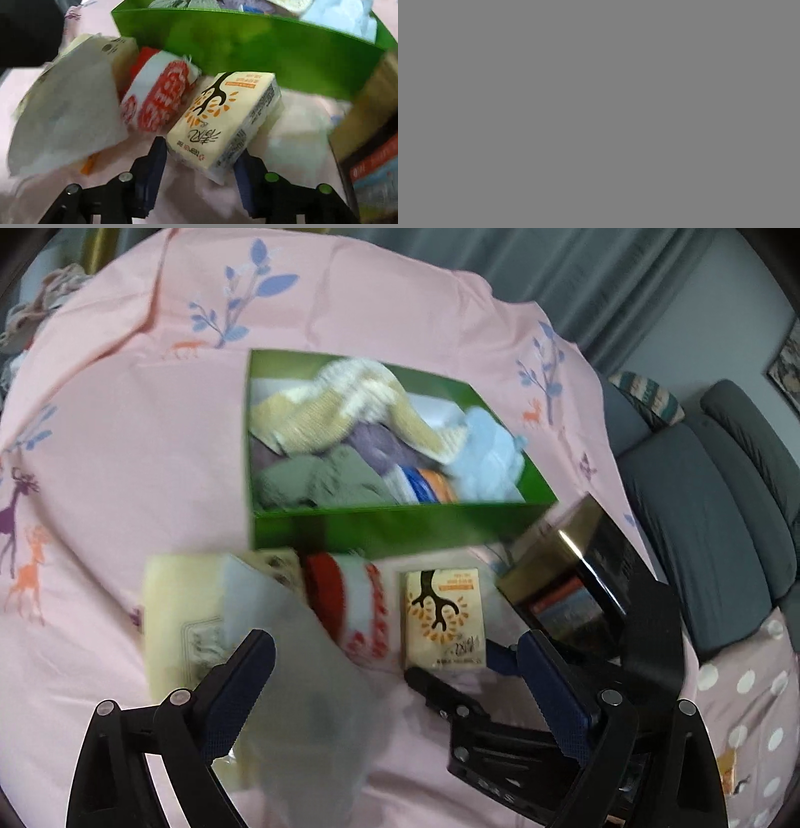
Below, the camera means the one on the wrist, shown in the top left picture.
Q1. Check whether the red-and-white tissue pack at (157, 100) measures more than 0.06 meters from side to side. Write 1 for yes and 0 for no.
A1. 0

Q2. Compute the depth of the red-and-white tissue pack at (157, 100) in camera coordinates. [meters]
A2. 0.127

